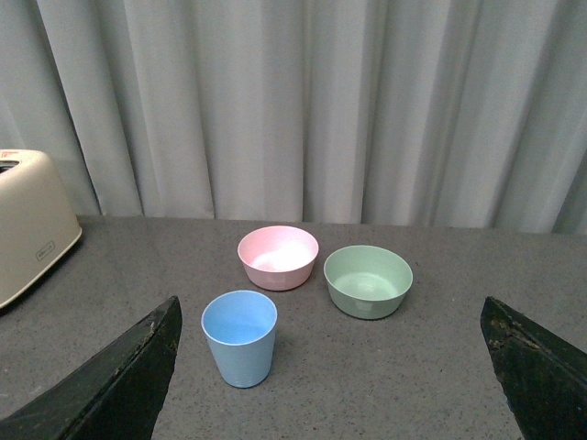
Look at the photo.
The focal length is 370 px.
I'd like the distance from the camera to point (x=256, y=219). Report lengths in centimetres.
72.1 centimetres

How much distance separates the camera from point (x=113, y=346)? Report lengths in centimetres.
7.7 centimetres

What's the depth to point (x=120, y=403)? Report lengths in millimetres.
71 millimetres

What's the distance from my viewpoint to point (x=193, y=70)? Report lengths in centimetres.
58.2 centimetres

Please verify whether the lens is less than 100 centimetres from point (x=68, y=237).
yes

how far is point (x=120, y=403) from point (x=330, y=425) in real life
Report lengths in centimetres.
34.0 centimetres

